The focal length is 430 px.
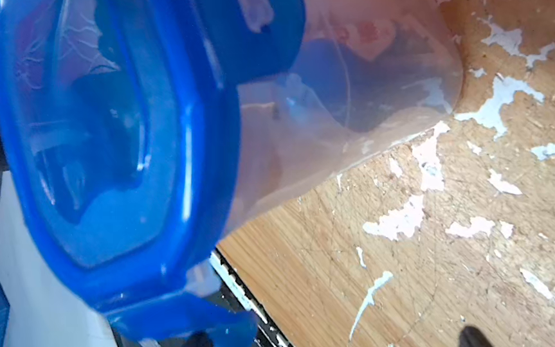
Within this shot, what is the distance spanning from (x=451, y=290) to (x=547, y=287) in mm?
43

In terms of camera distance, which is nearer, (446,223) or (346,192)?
(446,223)

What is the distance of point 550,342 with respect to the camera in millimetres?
177

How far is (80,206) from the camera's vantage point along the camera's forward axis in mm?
100

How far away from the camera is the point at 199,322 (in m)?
0.091

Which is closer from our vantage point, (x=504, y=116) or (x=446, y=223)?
(x=504, y=116)

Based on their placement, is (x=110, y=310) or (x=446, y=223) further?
(x=446, y=223)

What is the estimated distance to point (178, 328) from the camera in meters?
0.092

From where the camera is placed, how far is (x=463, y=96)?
179mm

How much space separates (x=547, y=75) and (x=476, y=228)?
7.0 cm

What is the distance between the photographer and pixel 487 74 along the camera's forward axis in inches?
6.70

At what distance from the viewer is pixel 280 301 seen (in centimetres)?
28.5

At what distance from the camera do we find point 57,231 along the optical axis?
106mm

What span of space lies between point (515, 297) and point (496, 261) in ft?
0.050

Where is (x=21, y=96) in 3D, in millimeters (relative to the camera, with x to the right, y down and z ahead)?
(-58, -18, 107)

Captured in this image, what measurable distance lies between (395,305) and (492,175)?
0.084 m

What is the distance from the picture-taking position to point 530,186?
169 mm

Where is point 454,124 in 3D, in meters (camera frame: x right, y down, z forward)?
(0.080, -0.021, 0.184)

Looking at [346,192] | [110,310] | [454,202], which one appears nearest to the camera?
[110,310]

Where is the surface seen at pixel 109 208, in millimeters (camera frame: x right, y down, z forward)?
(-32, 6, 93)

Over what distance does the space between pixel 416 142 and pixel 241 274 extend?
0.515ft

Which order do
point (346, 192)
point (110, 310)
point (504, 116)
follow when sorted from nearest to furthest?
point (110, 310)
point (504, 116)
point (346, 192)
